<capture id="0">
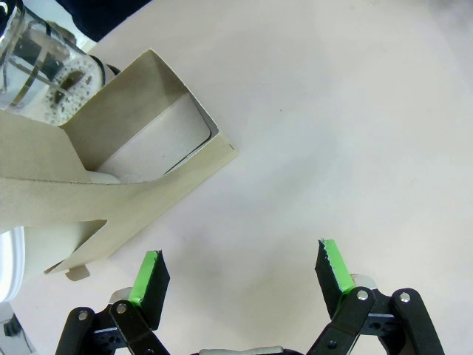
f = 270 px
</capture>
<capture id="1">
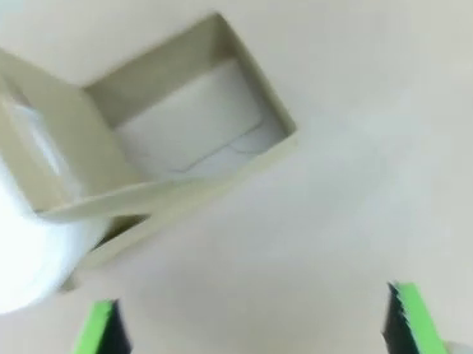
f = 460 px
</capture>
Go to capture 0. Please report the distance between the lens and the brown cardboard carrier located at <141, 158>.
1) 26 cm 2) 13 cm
1) 26 cm
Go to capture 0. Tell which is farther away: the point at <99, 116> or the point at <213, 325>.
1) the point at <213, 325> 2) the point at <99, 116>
1) the point at <213, 325>
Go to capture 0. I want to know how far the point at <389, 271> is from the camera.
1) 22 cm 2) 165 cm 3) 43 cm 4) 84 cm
1) 22 cm
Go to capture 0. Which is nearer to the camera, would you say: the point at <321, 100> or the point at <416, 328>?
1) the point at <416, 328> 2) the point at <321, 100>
1) the point at <416, 328>
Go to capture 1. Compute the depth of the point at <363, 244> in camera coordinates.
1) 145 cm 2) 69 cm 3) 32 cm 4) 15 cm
3) 32 cm
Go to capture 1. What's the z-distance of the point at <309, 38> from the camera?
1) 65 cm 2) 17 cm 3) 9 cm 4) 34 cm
4) 34 cm
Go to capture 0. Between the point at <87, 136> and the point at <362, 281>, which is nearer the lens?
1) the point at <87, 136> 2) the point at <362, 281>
2) the point at <362, 281>
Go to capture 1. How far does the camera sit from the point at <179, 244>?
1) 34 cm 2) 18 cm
1) 34 cm
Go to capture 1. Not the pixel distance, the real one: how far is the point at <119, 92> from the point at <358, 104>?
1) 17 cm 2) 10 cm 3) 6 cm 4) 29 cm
1) 17 cm
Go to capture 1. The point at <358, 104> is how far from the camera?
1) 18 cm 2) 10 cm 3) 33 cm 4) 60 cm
3) 33 cm
